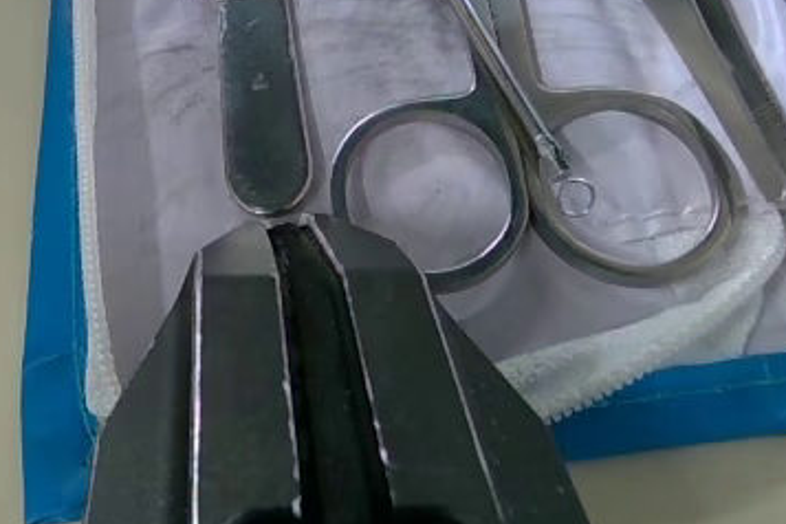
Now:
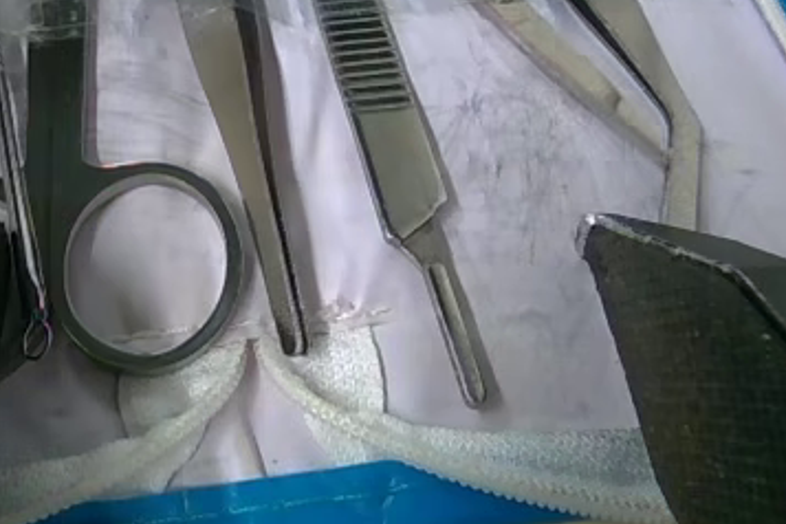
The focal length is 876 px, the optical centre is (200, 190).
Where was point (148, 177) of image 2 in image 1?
[602, 106]
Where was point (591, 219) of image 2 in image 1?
out of view
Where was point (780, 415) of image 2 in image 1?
on the gripper
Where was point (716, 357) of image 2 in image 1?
on the gripper
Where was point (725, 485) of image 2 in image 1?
on the gripper
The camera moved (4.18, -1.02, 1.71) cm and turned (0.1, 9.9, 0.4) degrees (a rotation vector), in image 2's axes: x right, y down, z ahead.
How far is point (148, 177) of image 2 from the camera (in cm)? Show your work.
Match in image 1: (602, 106)
Lens distortion: small
Without the rotation = (602, 106) rotated by (-0.1, -9.9, -0.4) degrees = (430, 110)
Disparity in x = 430 − 148 = 282 px
Pixels from centre = 430 − 200 = 230 px
Depth = (focal length × move right − pixels from centre × move ahead) ÷ disparity = (876 × 4.18 − 230 × 1.71) ÷ 282 = (3661.68 − 393.3) ÷ 282 = 3268.38 ÷ 282 = 11.6 cm
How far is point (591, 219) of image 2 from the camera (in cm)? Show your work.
Match in image 1: out of view, so can't triangulate
Depth by eye ≈ 10.3 cm
